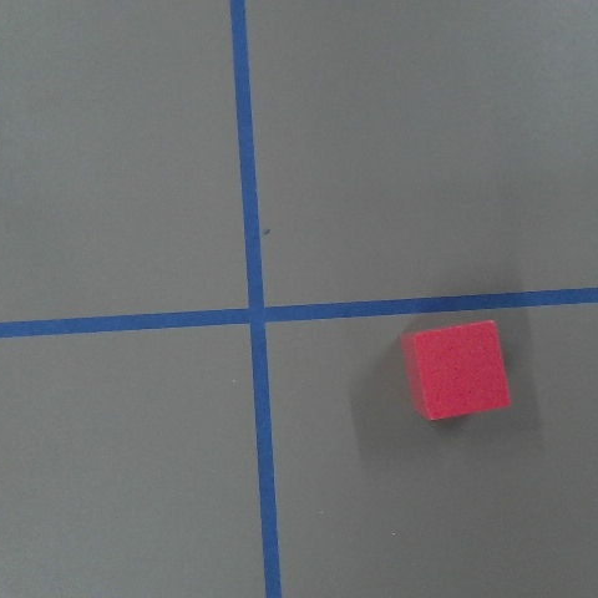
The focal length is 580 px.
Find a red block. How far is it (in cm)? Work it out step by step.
Pixel: (456, 369)
Edges: (447, 326), (464, 415)
Apparent span = √((464 - 447)² + (415 - 326)²) = 91 px
Real span ≈ 4.9 cm
Distance = focal length × real span / apparent span = 580 × 4.9 / 91 = 31.2 cm
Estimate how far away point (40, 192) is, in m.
0.36
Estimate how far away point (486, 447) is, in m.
0.36
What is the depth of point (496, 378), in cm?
31.3
